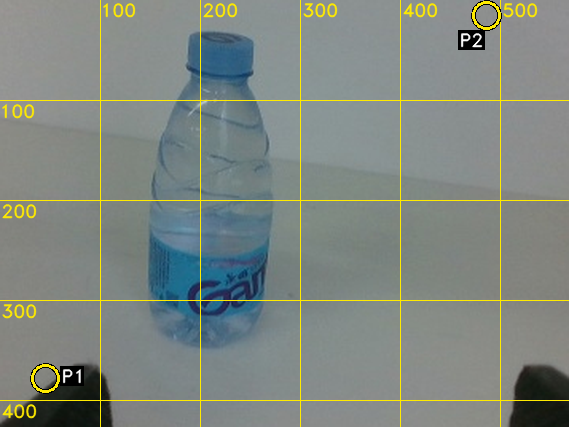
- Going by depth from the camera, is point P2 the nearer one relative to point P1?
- no
